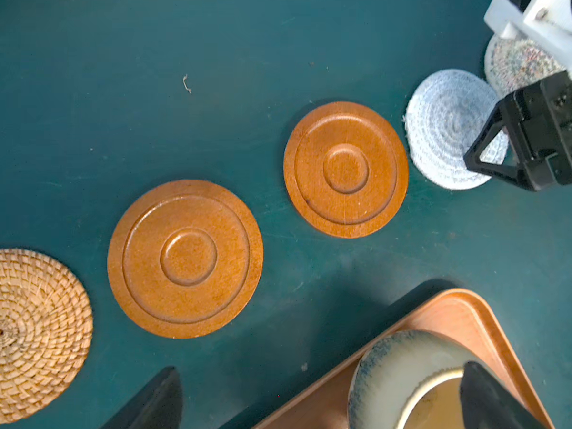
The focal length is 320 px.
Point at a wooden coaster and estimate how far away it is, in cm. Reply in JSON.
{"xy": [184, 259], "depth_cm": 23.9}
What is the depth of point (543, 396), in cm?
28.3
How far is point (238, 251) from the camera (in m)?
0.245
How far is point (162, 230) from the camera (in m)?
0.239
